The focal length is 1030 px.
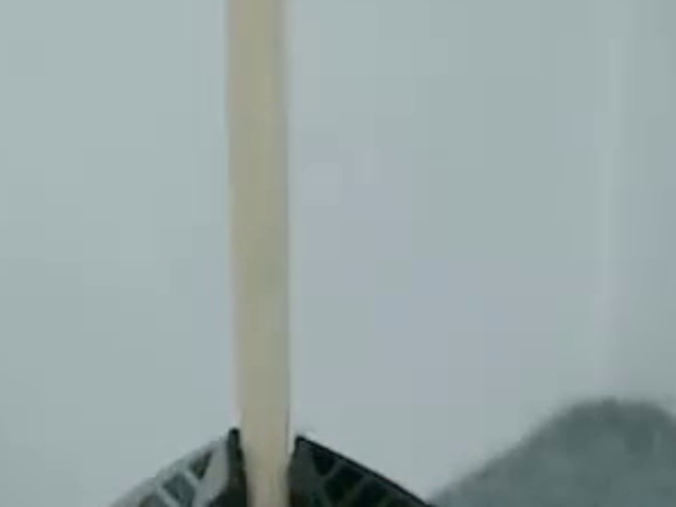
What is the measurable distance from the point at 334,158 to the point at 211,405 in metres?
0.13

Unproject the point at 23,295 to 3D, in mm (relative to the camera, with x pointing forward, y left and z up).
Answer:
(394, 120, -16)

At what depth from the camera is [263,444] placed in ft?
0.40

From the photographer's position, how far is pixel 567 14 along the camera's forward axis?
1.922 ft

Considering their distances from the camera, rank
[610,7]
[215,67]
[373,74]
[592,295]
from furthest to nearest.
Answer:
1. [592,295]
2. [610,7]
3. [373,74]
4. [215,67]

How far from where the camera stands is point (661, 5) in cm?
60.4

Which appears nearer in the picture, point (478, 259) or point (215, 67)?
point (215, 67)

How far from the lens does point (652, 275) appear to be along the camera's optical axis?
26.12 inches

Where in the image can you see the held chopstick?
(259, 158)

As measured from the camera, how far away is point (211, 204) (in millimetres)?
446

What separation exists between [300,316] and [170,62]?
0.14 meters

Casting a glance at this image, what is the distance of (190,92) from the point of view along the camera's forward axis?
1.393 feet

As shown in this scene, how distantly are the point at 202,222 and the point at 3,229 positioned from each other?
90mm

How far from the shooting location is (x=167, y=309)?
44.3 cm

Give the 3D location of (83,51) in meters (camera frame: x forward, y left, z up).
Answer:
(0.387, 0.095, 0.075)

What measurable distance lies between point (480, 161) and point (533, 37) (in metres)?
0.07

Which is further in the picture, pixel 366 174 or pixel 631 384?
pixel 631 384

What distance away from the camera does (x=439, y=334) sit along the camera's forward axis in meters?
0.58
